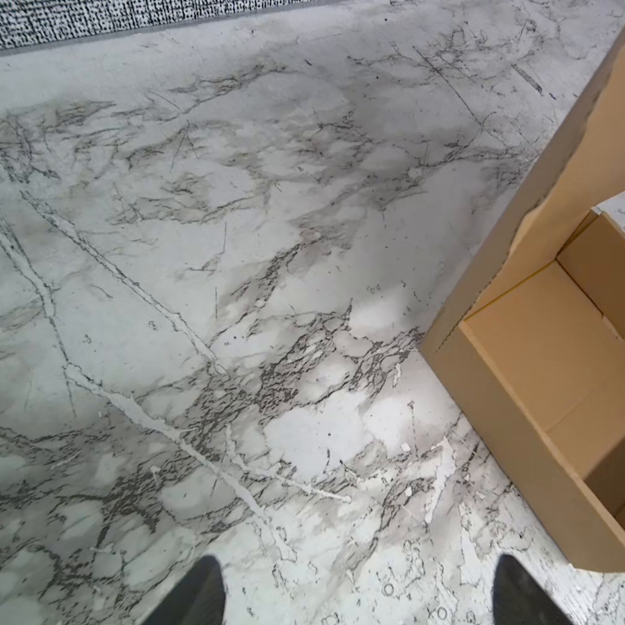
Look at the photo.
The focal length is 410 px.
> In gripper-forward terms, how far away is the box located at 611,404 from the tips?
Roughly 7.0 in.
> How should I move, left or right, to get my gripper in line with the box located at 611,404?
right
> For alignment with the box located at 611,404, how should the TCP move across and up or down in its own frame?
Right 7.2 in, then down 2.9 in.
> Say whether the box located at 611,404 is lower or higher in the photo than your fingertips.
Higher.
